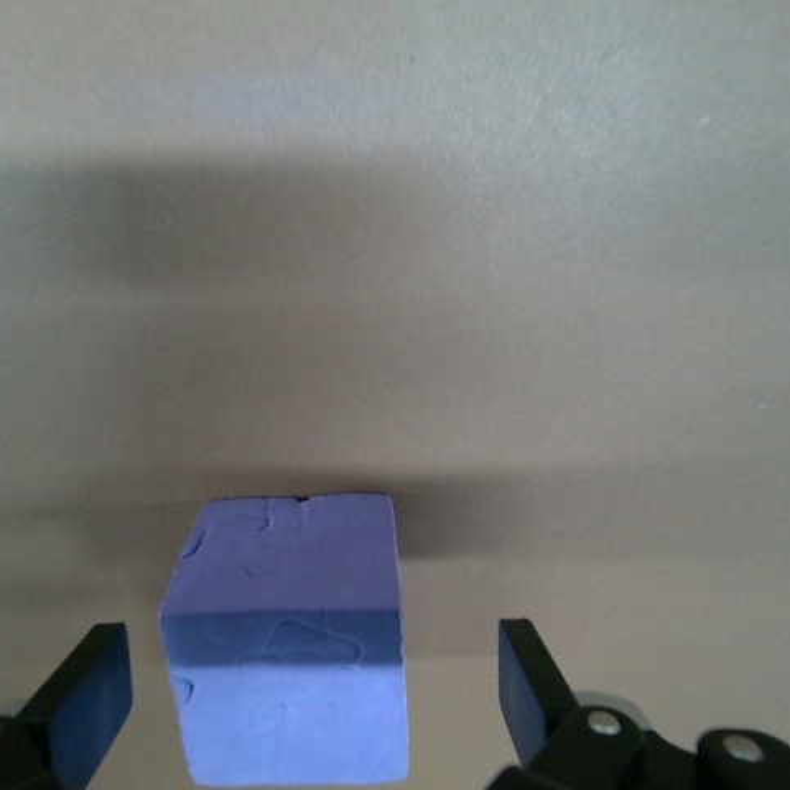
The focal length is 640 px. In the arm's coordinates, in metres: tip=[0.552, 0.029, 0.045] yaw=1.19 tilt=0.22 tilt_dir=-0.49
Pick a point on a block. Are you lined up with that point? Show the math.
Block: at (290, 659)
Where the gripper would land: (316, 629)
Offset right in the picture ~ -0.004 m
Offset up in the picture ~ 0.008 m, after correcting for the viewing angle (in raw pixels, the point is below the landing spot)
Picture right, in the arm's axes = (cos(yaw), sin(yaw)) = (cos(1.19), sin(1.19)) = (0.372, 0.928)
Picture up, in the arm's axes = (-sin(yaw), cos(yaw)) = (-0.928, 0.372)
Move = offset right * picture right + offset up * picture up = -0.004 * (0.372, 0.928) + 0.008 * (-0.928, 0.372) = (-0.009, -0.001) m
Target = tip + move = (0.552, 0.029) + (-0.009, -0.001) = (0.543, 0.028) m
Length of the move = sqrt((-0.009)**2 + (-0.001)**2) = 0.009 m
Lined up (within 0.02 m)? 0.009 < 0.02, so yes
